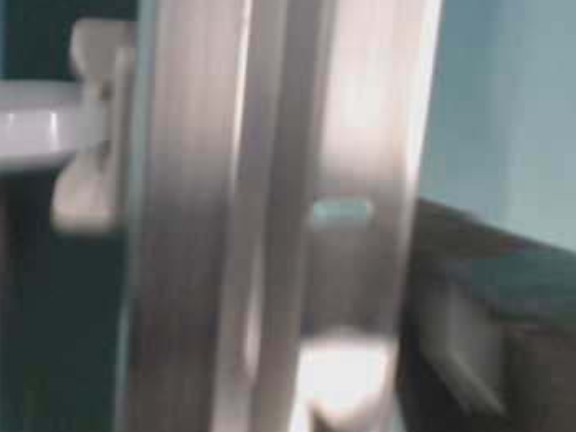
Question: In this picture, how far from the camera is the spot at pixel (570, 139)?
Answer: About 6.5 inches

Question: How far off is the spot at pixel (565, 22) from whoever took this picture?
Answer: About 6.3 inches

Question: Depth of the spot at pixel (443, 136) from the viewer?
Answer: About 6.4 inches

